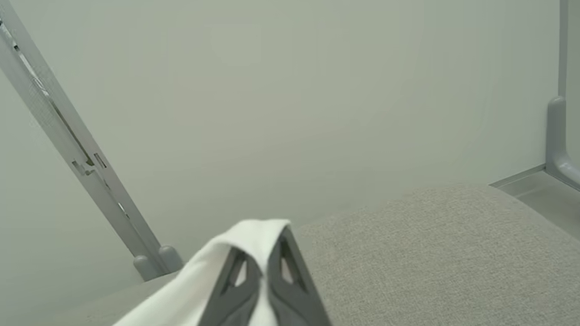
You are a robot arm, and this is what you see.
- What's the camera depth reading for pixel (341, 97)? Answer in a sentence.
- I'd estimate 805 millimeters.
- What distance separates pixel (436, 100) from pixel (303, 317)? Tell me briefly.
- Approximately 847 millimeters.
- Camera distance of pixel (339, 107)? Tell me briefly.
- Estimated at 813 millimeters.
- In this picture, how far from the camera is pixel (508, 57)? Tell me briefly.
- 845 millimeters or so.
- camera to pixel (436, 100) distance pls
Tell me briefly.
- Maybe 848 millimeters.
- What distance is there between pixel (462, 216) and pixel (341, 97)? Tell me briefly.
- Close to 402 millimeters.
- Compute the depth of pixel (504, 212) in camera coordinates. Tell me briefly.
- Estimated at 465 millimeters.
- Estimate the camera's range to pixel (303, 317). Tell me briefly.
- Maybe 72 millimeters.
